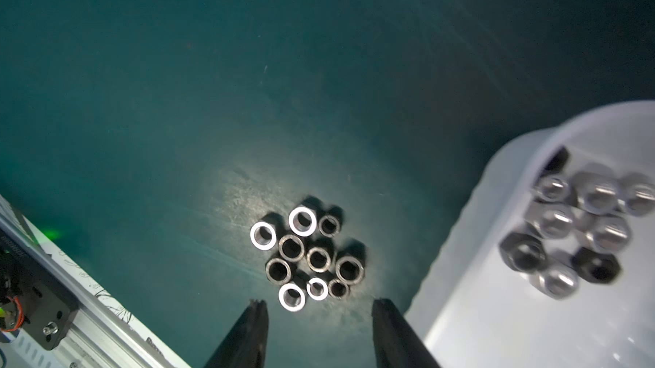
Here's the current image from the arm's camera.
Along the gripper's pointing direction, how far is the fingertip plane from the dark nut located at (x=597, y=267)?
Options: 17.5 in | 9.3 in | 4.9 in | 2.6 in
2.6 in
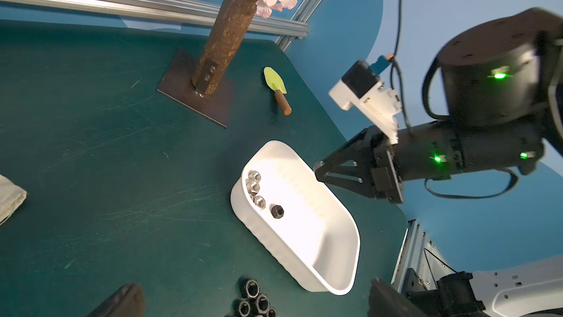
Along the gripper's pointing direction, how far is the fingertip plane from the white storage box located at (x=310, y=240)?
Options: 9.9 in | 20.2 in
9.9 in
